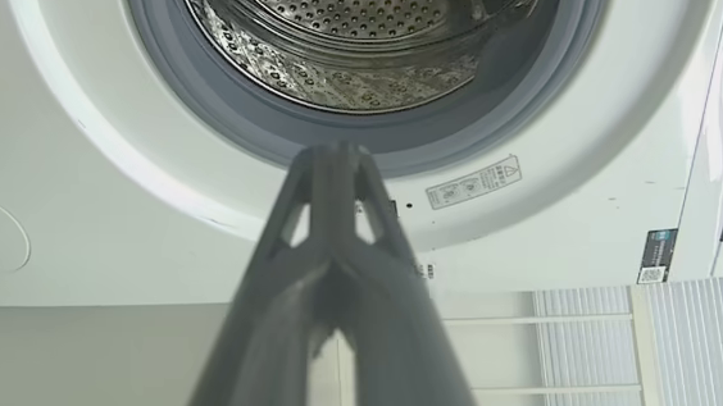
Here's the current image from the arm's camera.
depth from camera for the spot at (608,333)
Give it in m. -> Roughly 2.205 metres.
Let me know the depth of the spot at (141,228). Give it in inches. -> Roughly 22.7 inches.
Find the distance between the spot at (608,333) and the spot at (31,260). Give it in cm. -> Roughly 199.5 centimetres.
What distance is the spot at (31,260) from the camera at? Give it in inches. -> Roughly 24.4 inches.
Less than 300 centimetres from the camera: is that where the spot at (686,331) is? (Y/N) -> Y.
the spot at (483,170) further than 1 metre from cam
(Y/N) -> N.
